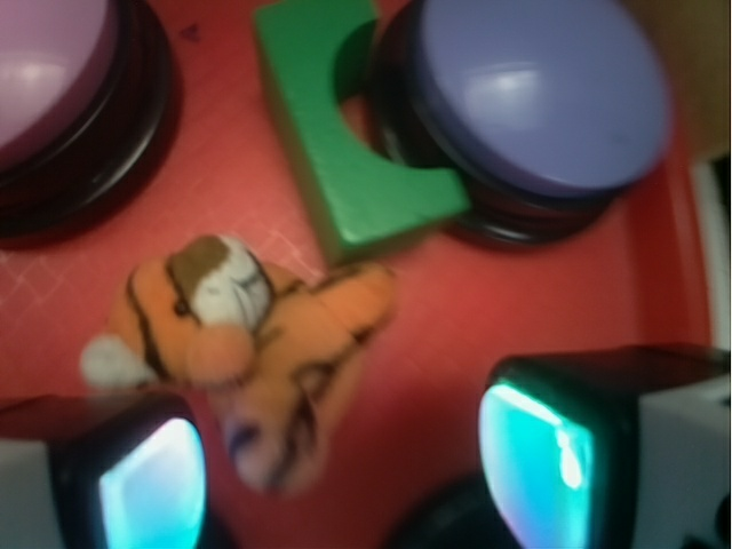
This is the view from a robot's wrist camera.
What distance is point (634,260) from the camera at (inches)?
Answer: 4.7in
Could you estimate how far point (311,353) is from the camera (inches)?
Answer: 2.9in
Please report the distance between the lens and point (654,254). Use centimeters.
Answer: 11.4cm
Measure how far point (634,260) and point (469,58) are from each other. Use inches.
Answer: 3.5in
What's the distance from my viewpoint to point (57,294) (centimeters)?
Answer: 9.6cm
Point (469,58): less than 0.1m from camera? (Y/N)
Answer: Y
